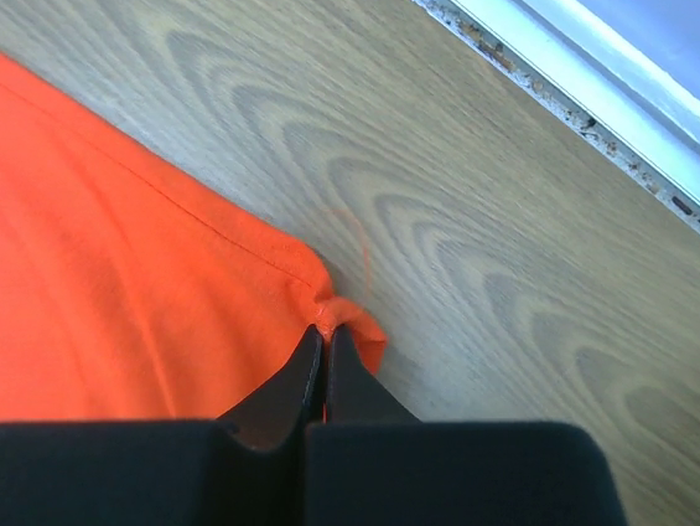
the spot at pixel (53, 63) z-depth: 6.6 inches
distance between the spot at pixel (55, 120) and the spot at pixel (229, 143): 2.3 inches
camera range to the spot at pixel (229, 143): 6.6 inches
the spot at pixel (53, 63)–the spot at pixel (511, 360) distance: 7.4 inches
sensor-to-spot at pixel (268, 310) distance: 6.5 inches
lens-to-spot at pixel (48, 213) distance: 6.4 inches
